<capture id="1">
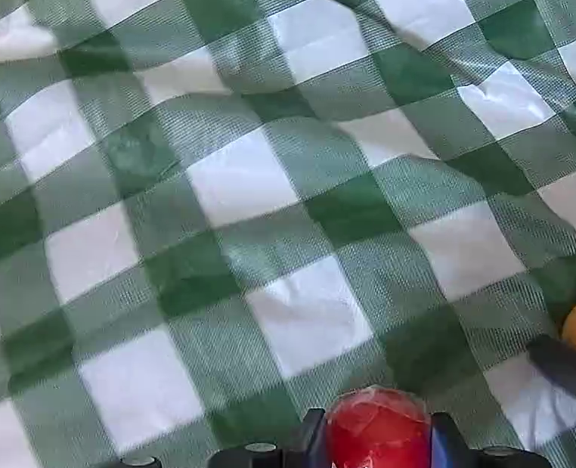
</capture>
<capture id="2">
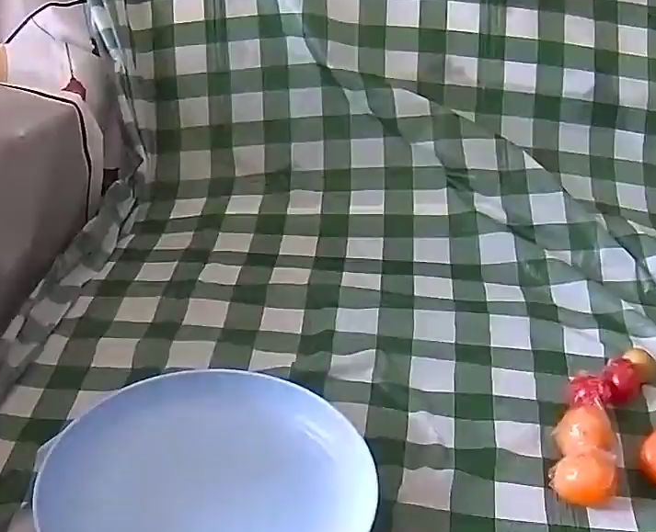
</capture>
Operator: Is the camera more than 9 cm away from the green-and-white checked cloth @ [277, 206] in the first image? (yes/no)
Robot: Yes
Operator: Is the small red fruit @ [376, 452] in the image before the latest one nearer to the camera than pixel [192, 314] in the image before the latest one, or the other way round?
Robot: The small red fruit @ [376, 452] in the image before the latest one
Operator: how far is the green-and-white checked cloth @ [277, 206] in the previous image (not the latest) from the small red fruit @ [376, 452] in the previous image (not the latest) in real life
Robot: 9.6 cm
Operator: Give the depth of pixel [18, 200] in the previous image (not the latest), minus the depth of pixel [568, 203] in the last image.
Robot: -41.6 cm
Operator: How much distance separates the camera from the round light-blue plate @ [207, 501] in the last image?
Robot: 37.7 cm
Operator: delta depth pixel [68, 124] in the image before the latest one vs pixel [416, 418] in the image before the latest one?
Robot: 7.9 cm
